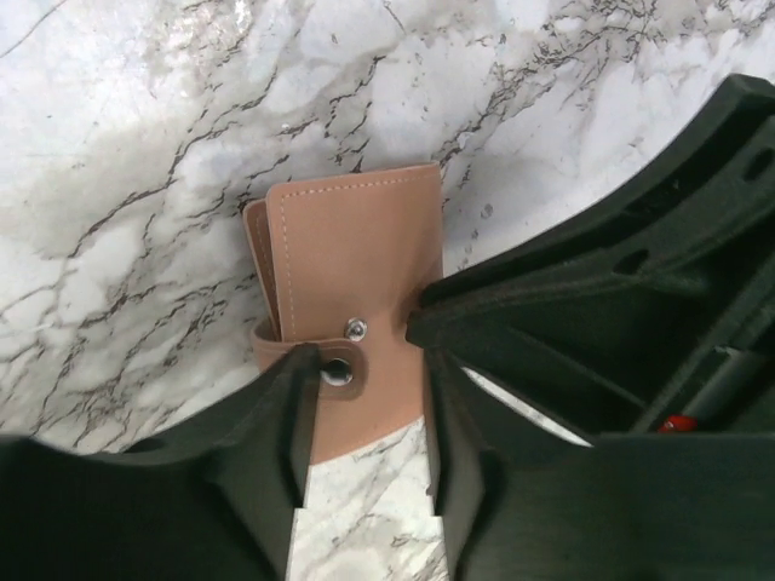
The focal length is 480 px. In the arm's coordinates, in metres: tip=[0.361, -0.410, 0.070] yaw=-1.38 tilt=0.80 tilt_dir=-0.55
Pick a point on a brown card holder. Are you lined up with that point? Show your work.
Brown card holder: pixel (345, 247)
Going straight down, the gripper lands at: (343, 339)
Offset right in the image ≈ 0.002 m
Offset up in the image ≈ 0.032 m
Image right, in the arm's axes = (cos(yaw), sin(yaw)) = (cos(-1.38), sin(-1.38)) = (0.190, -0.982)
Image up, in the arm's axes = (-sin(yaw), cos(yaw)) = (0.982, 0.190)
Move = offset right · image right + offset up · image up = 0.002 · (0.190, -0.982) + 0.032 · (0.982, 0.190) = (0.032, 0.004) m
Target = tip + move = (0.361, -0.410) + (0.032, 0.004) = (0.393, -0.406) m
Distance to move = √(0.032² + 0.004²) = 0.032 m
Lined up (within 0.02 m)? 0.032 ≥ 0.02, so no
